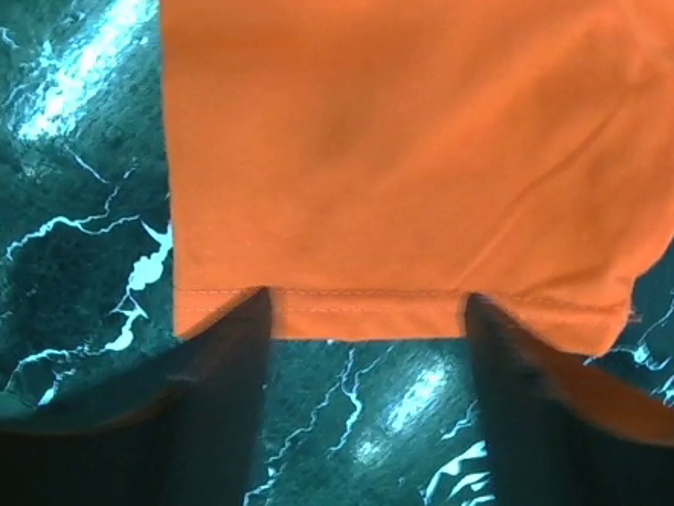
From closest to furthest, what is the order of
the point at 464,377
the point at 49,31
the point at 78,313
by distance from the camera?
the point at 49,31 → the point at 78,313 → the point at 464,377

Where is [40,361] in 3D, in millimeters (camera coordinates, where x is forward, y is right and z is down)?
(202, -97, 36)

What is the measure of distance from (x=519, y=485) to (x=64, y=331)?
0.515ft

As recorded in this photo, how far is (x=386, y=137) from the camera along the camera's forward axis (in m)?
0.181

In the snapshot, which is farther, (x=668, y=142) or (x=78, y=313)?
(x=78, y=313)

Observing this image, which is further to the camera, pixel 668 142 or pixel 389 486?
pixel 389 486

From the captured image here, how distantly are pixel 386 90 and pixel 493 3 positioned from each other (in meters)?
0.041

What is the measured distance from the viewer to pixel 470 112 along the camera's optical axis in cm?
17.9

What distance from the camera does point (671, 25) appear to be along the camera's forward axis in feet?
0.577

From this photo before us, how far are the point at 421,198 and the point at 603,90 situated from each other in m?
0.065

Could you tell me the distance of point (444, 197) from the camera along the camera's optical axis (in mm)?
190

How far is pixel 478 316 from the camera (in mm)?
137

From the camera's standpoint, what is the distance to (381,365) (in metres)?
0.214

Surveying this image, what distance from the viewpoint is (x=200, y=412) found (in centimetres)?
9.3

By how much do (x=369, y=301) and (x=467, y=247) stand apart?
0.122 ft

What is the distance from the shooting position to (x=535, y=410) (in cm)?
8.6

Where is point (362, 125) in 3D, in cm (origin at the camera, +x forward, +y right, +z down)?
(17.9, 0.8, -3.9)

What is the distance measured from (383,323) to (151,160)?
0.091 meters

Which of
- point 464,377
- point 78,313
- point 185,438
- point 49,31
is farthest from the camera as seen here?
point 464,377

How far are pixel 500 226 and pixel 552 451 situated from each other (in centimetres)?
12.3

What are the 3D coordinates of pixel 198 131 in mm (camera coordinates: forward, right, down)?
(179, -41, -36)

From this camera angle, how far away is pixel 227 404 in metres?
0.109

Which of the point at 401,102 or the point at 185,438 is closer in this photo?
the point at 185,438
